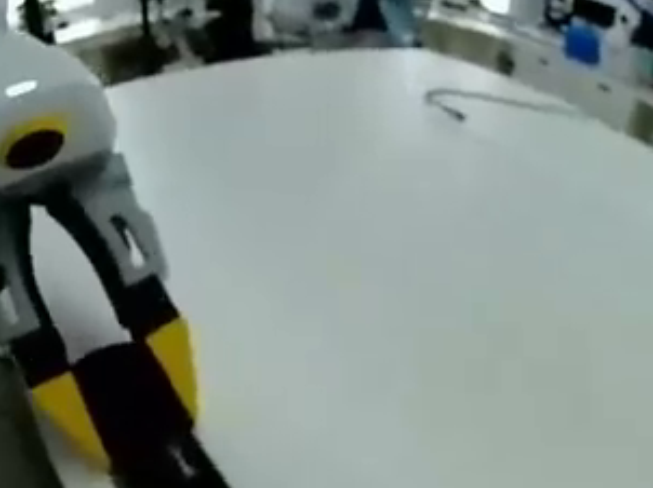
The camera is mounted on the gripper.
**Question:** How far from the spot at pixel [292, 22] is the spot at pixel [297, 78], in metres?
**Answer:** My estimate is 2.400m.

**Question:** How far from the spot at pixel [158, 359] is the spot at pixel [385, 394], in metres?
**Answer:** My estimate is 0.116m.

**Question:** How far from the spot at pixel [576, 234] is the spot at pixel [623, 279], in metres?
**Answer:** My estimate is 0.067m.

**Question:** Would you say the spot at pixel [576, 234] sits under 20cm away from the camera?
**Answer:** no

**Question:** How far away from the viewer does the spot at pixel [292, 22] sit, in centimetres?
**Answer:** About 282.2cm from the camera.

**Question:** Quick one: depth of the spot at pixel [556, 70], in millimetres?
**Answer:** 2327mm from the camera.

